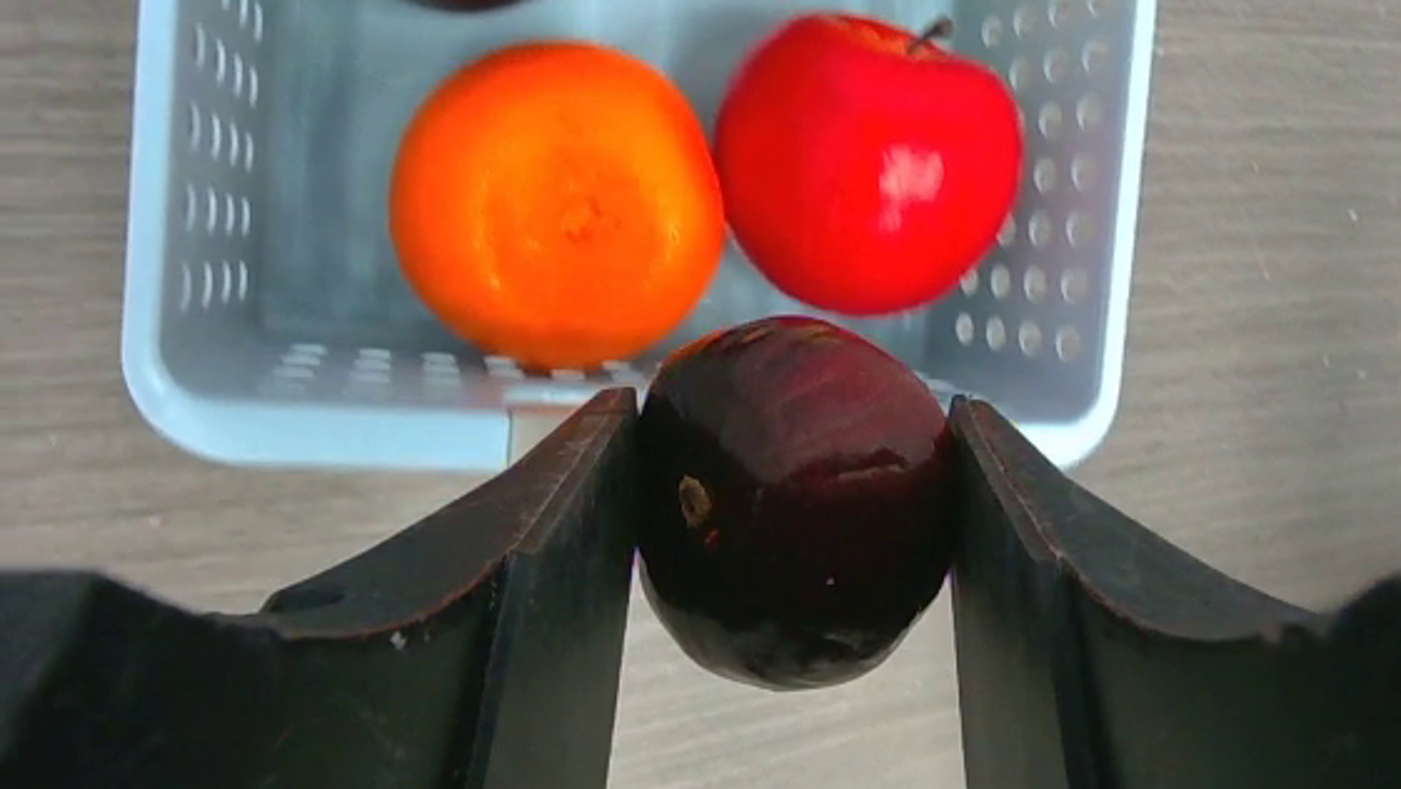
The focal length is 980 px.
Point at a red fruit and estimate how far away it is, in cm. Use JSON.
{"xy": [867, 148], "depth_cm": 22.8}
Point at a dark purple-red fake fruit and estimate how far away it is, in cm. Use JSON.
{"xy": [795, 530], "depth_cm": 11.8}
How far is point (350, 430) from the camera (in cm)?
17.8
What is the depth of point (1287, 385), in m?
0.374
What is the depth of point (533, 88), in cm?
21.3
